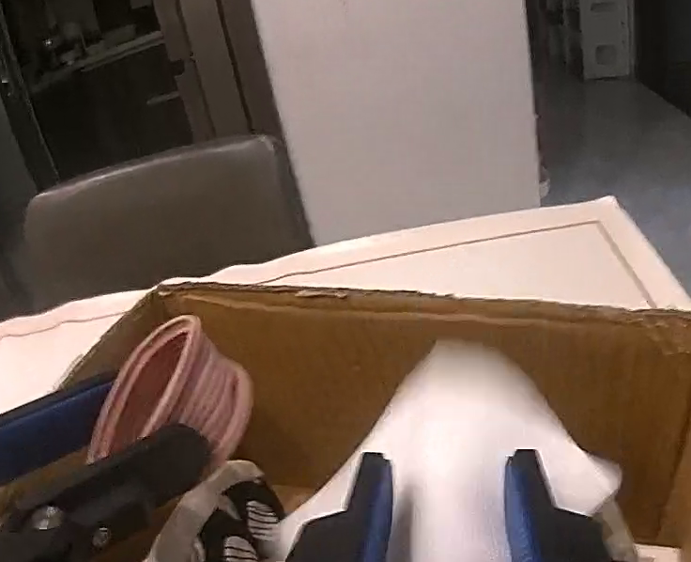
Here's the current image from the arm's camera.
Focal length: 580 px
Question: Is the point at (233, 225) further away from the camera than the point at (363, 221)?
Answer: no

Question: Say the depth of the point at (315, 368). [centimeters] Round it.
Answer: 24

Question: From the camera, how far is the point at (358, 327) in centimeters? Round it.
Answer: 21

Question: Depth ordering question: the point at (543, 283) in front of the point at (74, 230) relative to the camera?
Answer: yes

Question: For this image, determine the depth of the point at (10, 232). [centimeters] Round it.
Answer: 163

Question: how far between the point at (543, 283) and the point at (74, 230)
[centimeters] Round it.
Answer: 50

